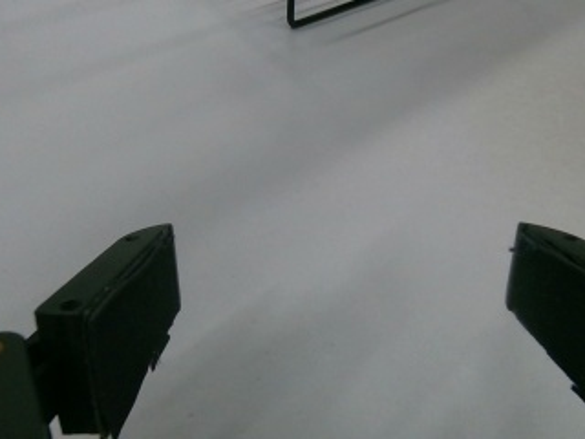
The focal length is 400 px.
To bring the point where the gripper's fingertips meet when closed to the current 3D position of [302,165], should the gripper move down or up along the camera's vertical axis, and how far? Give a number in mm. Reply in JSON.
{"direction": "up", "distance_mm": 32}

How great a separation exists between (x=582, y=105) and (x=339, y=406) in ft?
0.699

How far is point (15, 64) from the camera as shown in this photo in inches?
8.33

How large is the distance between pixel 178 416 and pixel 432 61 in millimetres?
225

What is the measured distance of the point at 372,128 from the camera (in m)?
0.195

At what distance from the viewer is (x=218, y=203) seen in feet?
0.535

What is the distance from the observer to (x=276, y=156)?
0.181 metres

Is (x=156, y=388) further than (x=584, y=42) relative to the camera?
No

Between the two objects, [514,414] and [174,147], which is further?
[174,147]

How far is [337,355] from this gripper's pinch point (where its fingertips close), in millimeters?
40

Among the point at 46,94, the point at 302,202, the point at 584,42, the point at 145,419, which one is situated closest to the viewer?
the point at 145,419

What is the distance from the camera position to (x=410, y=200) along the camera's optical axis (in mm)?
169

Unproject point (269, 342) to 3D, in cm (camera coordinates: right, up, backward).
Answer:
(-0.7, -4.0, -13.0)

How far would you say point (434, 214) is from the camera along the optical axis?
0.540ft

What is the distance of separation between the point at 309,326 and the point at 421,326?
3.9cm

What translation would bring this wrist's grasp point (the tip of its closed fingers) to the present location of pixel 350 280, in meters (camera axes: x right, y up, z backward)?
(0.009, -0.015, -0.032)

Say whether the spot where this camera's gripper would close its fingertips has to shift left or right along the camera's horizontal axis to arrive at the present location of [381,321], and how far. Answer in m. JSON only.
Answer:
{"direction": "right", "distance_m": 0.019}

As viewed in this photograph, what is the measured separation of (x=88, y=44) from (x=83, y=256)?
0.143 metres

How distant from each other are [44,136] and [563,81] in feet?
0.918

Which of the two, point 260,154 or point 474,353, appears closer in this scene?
point 474,353

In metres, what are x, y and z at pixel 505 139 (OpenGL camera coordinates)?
(0.106, 0.040, -0.195)

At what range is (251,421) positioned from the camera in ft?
0.380

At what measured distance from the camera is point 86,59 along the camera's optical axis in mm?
218

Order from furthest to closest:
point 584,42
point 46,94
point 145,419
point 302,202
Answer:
point 584,42
point 46,94
point 302,202
point 145,419

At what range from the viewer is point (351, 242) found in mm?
155

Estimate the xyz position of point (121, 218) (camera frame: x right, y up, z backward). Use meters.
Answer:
(-0.067, 0.000, -0.157)

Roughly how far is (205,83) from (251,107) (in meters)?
0.031
